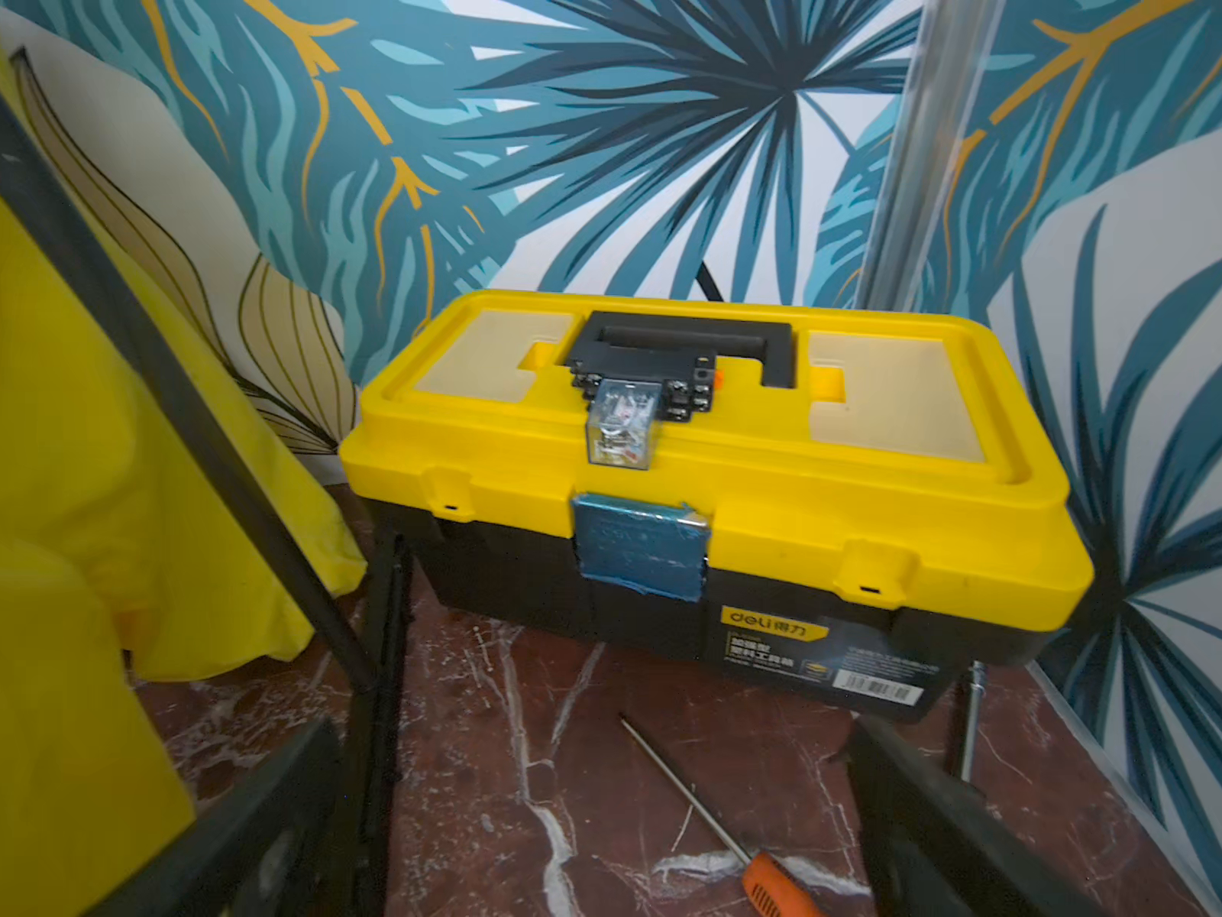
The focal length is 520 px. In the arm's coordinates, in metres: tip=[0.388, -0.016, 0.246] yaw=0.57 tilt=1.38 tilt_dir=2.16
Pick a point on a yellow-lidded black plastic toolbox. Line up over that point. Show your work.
Yellow-lidded black plastic toolbox: pixel (741, 491)
Where the gripper would land: below the picture
Offset right in the picture ≈ 0.062 m
Offset up in the picture ≈ 0.128 m
Picture right, in the arm's axes = (cos(yaw), sin(yaw)) = (cos(0.57), sin(0.57)) = (0.842, 0.540)
Picture up, in the arm's axes = (-sin(yaw), cos(yaw)) = (-0.540, 0.842)
Move = offset right × picture right + offset up × picture up = 0.062 × (0.842, 0.540) + 0.128 × (-0.540, 0.842) = (-0.017, 0.141) m
Target = tip + move = (0.388, -0.016) + (-0.017, 0.141) = (0.371, 0.125) m
Distance to move = √((-0.017)² + 0.141²) = 0.142 m
Already lined up (within 0.02 m)? 0.142 ≥ 0.02, so no
